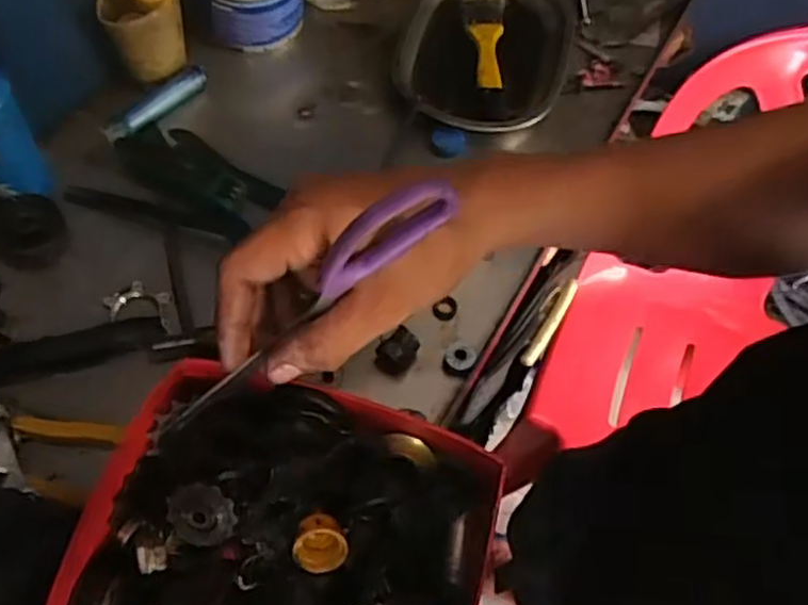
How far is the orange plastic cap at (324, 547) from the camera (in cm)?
38.6
